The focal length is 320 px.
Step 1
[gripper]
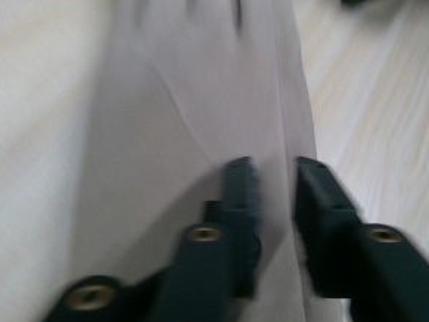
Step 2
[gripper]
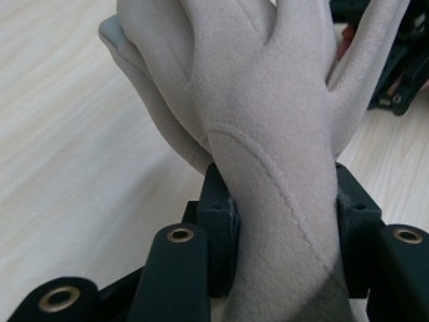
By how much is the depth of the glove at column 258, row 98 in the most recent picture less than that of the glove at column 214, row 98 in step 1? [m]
0.064
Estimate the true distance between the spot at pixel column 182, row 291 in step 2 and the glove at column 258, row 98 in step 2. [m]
0.052
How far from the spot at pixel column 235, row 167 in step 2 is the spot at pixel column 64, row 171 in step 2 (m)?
0.169
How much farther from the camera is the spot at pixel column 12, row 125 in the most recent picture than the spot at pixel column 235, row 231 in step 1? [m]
0.153
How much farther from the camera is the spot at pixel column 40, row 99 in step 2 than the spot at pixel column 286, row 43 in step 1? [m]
0.064
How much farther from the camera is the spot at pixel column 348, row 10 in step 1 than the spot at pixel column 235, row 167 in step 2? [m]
0.119
